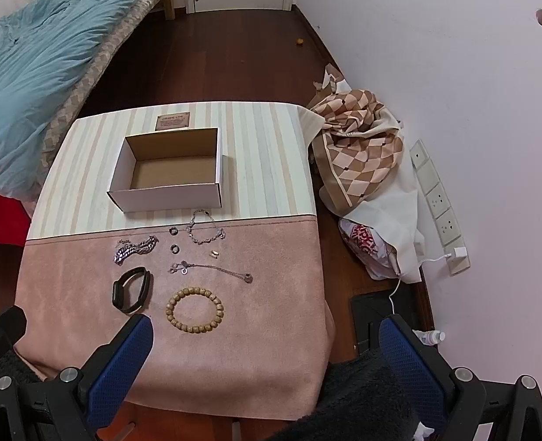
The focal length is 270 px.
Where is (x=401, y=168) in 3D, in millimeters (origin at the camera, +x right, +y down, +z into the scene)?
(431, -177, 815)

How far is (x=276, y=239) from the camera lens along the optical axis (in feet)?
1.399

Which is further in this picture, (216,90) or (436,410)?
(216,90)

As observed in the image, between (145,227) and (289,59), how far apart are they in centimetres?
147.9

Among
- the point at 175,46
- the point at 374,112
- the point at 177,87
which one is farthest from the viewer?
the point at 175,46

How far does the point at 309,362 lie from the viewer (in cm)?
34.2

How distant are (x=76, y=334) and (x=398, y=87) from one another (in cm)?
115.5

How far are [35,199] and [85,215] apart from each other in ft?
0.819

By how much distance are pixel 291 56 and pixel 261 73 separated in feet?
1.006

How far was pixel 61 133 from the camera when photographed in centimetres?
55.7

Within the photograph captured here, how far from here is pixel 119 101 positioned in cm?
119.0

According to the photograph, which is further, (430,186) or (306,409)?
(430,186)

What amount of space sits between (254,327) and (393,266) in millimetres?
535

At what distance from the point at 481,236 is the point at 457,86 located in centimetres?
41.4

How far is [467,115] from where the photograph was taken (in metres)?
0.542

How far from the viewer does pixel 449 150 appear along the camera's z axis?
0.639 metres

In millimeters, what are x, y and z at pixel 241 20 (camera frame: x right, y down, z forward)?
(-229, -1623, 1739)

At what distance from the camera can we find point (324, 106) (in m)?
0.833

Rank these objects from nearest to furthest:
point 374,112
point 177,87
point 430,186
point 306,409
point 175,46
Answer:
point 306,409 → point 430,186 → point 374,112 → point 177,87 → point 175,46

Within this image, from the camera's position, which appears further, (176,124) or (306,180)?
(176,124)

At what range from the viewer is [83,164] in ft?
1.525

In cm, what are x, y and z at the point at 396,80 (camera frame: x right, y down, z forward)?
(46.8, -53.0, 84.0)

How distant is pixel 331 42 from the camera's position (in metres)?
1.361
